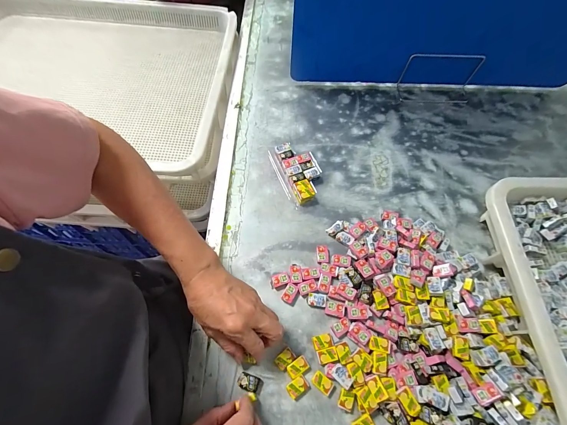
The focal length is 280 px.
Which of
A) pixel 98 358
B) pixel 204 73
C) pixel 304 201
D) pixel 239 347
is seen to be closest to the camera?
pixel 98 358

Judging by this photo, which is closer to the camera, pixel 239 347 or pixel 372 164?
pixel 239 347

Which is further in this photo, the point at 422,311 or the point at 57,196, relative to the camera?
the point at 422,311

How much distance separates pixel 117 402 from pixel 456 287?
1.364 feet

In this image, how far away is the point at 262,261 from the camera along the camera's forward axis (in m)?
0.426

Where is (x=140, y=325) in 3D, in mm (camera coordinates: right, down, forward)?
(-130, 103, 251)

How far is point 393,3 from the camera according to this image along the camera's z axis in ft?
1.776

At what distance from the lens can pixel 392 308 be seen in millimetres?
388

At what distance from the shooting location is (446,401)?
326mm

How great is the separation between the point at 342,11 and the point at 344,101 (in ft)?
0.524

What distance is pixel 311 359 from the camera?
1.211ft

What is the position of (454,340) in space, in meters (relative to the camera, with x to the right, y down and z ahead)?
(0.220, 0.165, 0.356)

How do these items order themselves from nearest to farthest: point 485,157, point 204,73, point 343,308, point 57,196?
point 57,196 → point 343,308 → point 485,157 → point 204,73

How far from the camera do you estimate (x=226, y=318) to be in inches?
12.13

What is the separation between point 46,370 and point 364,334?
328 mm

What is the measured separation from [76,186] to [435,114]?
62.4 cm

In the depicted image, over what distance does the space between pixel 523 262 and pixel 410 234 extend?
0.140m

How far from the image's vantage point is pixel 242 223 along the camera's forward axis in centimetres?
45.4

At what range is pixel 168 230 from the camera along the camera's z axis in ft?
1.085

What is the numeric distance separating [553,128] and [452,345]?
1.705 ft

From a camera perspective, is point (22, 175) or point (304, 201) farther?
point (304, 201)

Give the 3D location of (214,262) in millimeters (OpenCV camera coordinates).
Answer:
(-85, 62, 341)

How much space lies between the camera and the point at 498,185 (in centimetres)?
41.4
